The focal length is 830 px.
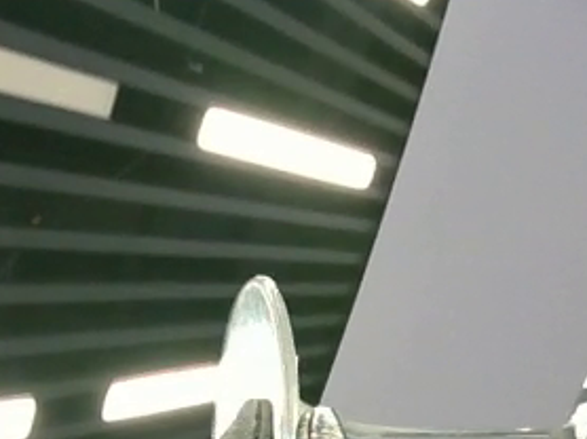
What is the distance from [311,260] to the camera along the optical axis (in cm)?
351.7

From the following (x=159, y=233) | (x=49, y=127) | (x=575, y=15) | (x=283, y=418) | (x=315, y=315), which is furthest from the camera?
(x=315, y=315)

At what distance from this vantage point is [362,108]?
133.67 inches

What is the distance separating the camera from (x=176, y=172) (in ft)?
8.461

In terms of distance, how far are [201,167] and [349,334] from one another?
1825 mm

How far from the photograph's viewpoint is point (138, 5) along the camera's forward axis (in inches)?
85.89

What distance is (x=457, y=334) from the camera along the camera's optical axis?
0.838 meters

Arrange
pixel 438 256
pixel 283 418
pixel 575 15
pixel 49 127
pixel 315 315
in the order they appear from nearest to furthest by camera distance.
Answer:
pixel 283 418
pixel 575 15
pixel 438 256
pixel 49 127
pixel 315 315

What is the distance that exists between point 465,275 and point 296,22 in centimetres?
207.6

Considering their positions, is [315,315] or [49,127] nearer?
[49,127]

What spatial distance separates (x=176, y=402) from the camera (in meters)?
3.047

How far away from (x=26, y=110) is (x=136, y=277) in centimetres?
77.9

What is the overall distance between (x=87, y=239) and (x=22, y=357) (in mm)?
376

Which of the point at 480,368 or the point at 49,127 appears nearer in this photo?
the point at 480,368

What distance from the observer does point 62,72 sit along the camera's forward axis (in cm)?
202.9

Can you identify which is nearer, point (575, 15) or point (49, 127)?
point (575, 15)

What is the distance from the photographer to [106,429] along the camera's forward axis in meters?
2.747

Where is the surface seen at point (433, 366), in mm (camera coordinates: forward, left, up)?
(852, -147, -153)

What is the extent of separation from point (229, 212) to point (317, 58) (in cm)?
62.2

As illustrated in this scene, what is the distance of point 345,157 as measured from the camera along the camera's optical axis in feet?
11.176

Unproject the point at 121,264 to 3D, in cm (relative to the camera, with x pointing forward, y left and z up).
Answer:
(254.1, 51.9, -14.2)

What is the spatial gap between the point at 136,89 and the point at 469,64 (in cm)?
156.6

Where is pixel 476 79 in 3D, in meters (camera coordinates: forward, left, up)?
(0.831, -0.180, 0.136)
